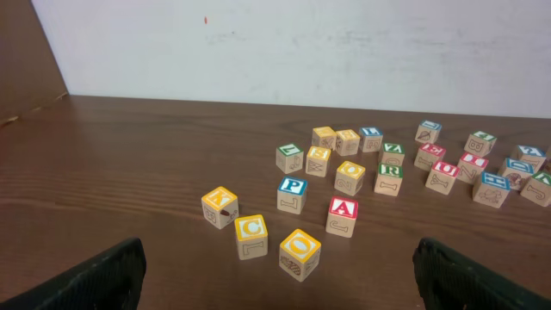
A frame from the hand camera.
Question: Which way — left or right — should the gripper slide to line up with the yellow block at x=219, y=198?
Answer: Left.

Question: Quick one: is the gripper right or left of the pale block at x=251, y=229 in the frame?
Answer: Right.

